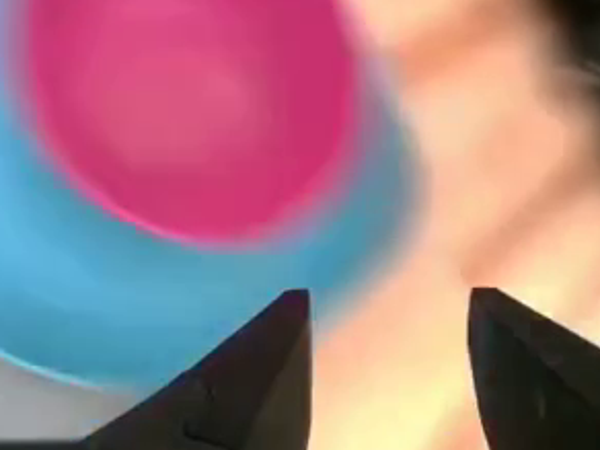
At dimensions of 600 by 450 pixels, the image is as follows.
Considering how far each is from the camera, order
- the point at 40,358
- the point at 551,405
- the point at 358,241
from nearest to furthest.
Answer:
the point at 551,405, the point at 40,358, the point at 358,241

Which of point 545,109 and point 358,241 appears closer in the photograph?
point 358,241

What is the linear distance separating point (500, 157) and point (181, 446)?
17.21 inches

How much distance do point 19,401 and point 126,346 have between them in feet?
0.15

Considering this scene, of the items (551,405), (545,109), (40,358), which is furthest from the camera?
(545,109)

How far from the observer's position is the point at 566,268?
484 mm

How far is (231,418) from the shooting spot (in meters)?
0.07

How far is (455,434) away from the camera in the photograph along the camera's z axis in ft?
1.32

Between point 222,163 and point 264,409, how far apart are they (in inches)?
9.96

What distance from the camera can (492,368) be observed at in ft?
0.31

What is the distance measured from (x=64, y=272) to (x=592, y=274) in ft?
1.26

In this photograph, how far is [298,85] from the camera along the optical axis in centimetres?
31.9

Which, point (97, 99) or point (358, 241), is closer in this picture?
point (97, 99)

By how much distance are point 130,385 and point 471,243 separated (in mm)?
240

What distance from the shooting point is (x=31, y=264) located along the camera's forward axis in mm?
291

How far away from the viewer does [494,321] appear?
0.09m

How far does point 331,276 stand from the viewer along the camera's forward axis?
370 mm

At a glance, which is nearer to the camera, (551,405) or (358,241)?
(551,405)

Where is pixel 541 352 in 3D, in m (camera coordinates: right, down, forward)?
(0.029, 0.015, 0.080)

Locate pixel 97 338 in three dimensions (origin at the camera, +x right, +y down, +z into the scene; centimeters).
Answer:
(-8.7, 4.9, 29.5)

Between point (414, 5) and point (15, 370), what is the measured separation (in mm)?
323

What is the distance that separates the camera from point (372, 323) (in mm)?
387

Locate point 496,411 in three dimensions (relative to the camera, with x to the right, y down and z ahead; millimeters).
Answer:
(28, 26, 93)
